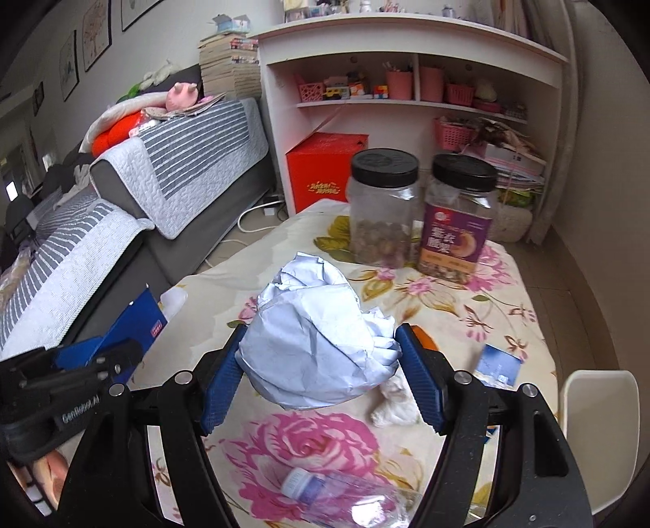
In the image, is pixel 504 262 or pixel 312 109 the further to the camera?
pixel 312 109

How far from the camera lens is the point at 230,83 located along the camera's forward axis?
74.9cm

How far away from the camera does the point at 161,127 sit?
0.518 meters

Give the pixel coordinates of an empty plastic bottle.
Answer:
(341, 499)

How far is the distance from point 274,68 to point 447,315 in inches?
34.19

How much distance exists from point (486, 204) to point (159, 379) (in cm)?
47.6

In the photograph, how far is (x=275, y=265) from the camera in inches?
16.39

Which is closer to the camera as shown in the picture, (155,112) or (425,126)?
(155,112)

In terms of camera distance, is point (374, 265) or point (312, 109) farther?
point (312, 109)

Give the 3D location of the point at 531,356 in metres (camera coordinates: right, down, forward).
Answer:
(0.264, 0.117, 0.223)

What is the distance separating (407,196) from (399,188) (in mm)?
15

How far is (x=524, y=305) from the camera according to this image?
28.8 cm

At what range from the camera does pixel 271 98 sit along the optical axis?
0.679 metres

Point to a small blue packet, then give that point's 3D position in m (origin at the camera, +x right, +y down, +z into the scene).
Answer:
[497, 364], at (0.191, 0.110, 0.214)

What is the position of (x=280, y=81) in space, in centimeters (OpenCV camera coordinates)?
(-15.8, -64.8, 70.1)

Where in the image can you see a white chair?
(597, 426)

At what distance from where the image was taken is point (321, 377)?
0.087m

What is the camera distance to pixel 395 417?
195mm

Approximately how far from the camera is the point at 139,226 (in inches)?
18.20

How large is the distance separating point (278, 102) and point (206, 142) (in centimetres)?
28.3
